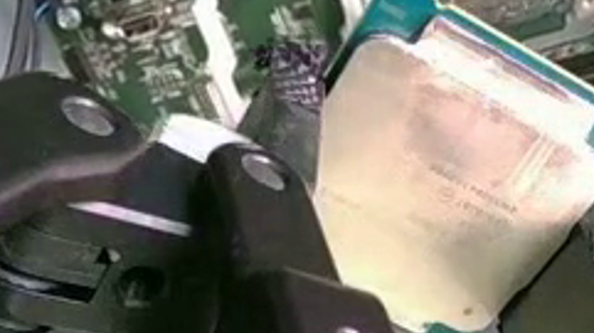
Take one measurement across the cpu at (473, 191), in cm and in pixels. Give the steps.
Physical span: about 4.0 cm
Endpoints: (324, 100), (557, 243)
Apparent span = sqrt((557 - 324)^2 + (243 - 100)^2) = 273 px
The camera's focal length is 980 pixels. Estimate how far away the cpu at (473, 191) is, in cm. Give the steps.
Depth = focal length * physical span / apparent span = 980 * 4.0 / 273 = 14.4 cm
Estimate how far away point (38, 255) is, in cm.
9.9
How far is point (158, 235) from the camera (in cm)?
10.3
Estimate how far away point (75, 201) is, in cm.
9.8
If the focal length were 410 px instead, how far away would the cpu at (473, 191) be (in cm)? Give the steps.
Depth = focal length * physical span / apparent span = 410 * 4.0 / 273 = 6.0 cm
